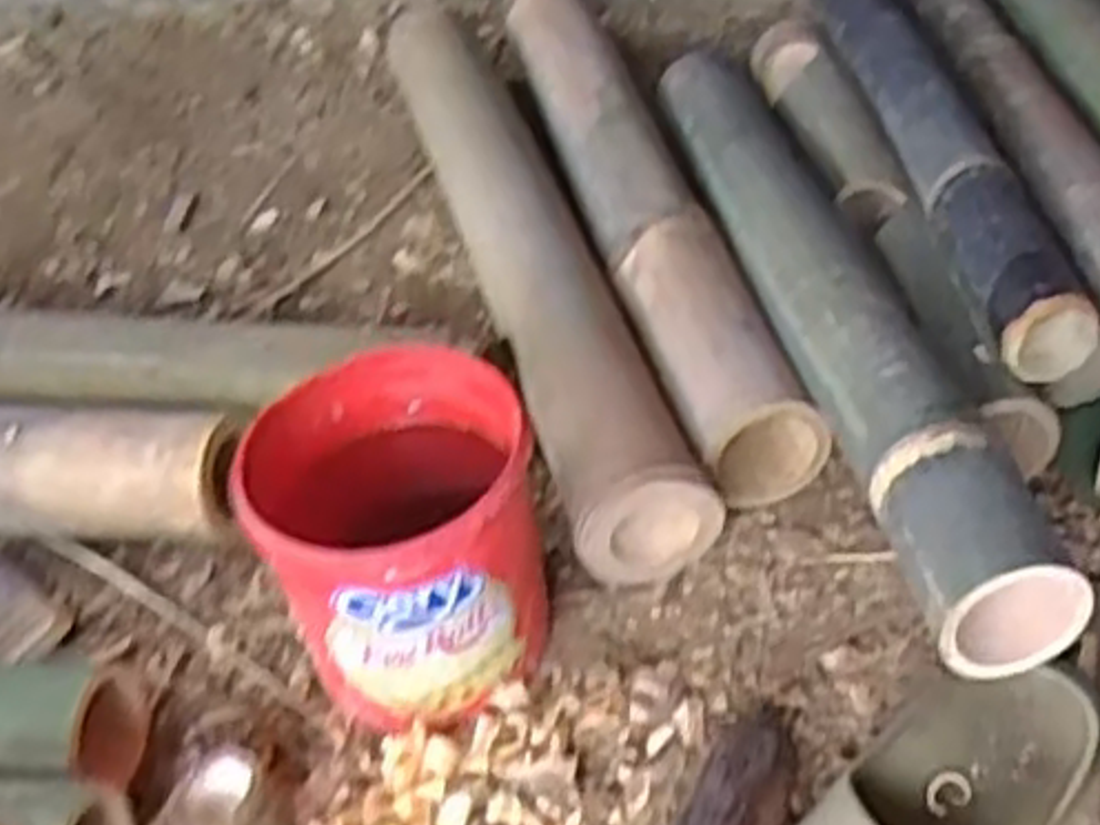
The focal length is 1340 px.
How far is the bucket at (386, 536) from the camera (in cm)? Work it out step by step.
Endpoints: (386, 344), (386, 730)
True size ≈ 20.7 cm
Size in pixels = 730 - 344 = 386 px
Depth = focal length × true size / size in pixels = 1340 × 20.7 / 386 = 71.9 cm
